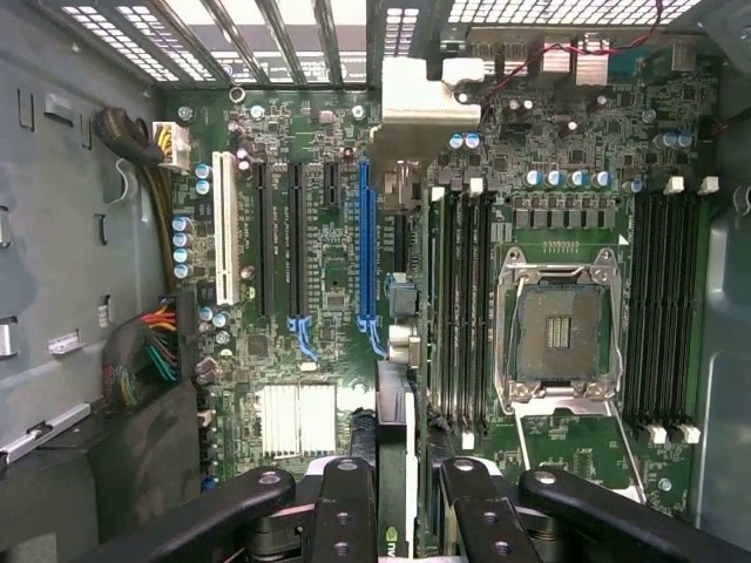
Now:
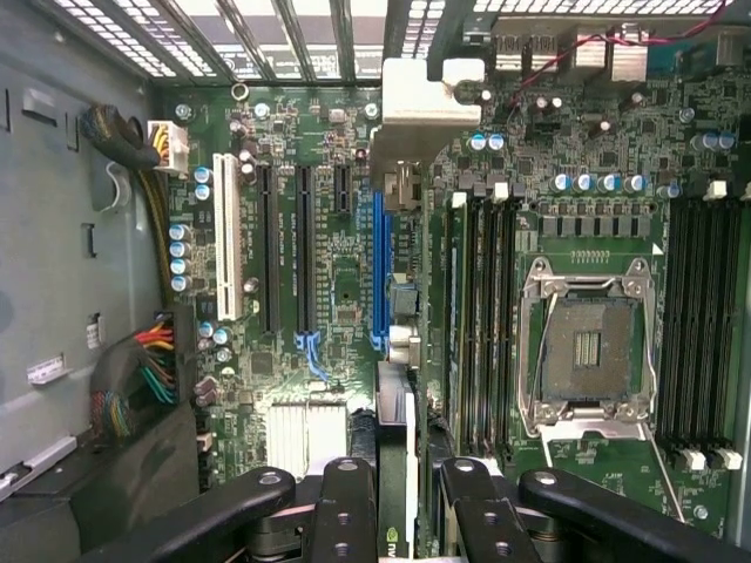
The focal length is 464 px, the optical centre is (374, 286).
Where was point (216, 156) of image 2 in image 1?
[215, 154]
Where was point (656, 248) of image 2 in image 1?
[622, 238]
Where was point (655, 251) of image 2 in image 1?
[621, 242]
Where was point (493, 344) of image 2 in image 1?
[471, 327]
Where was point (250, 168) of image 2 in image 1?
[247, 165]
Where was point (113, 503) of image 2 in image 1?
[123, 460]
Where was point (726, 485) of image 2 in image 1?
[689, 459]
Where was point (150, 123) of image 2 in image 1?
[155, 124]
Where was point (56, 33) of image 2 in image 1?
[73, 44]
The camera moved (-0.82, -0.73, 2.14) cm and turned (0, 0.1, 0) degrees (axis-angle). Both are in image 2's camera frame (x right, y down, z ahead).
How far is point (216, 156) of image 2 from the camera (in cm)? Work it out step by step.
In image 1: (215, 154)
Lens distortion: small
With the camera's turn undone = (215, 154) rotated by (0, -0.1, 0) degrees = (214, 154)
Parallax in x = 214 - 216 = -2 px, too small to triangulate
Depth ≈ 23.5 cm
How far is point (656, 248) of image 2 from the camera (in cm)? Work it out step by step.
In image 1: (622, 238)
Lens distortion: small
With the camera's turn undone = (622, 238) rotated by (0, -0.1, 0) degrees = (621, 238)
Parallax in x = 621 - 656 = -35 px
Pixels from centre = 621 - 374 = 247 px
Depth = (focal length * move right - pixels from centre * move ahead) / parallax = (464 * (-0.82) - 247 * 2.14) / (-35) = (-380.48 - 528.58) / (-35) = -909.06 / (-35) = 26.0 cm
